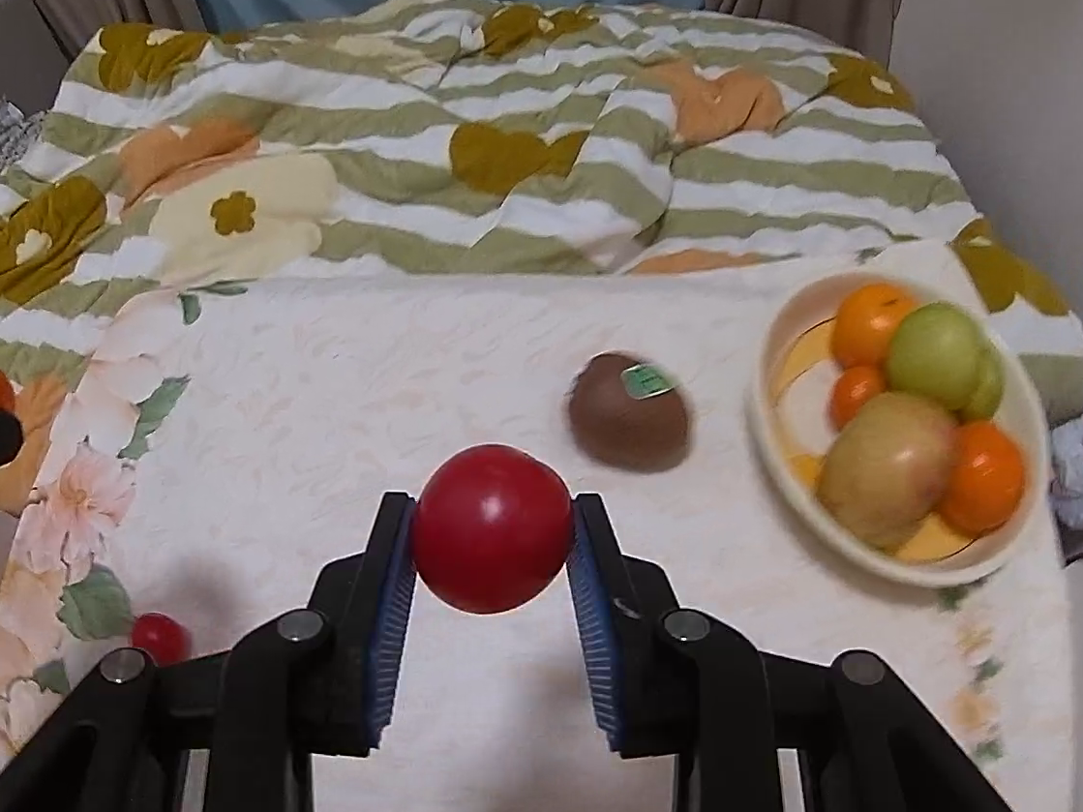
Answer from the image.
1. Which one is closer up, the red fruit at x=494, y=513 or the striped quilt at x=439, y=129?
the red fruit
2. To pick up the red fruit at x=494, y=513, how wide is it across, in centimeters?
3.0 cm
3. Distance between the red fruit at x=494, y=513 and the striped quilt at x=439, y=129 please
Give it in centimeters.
72.8 cm
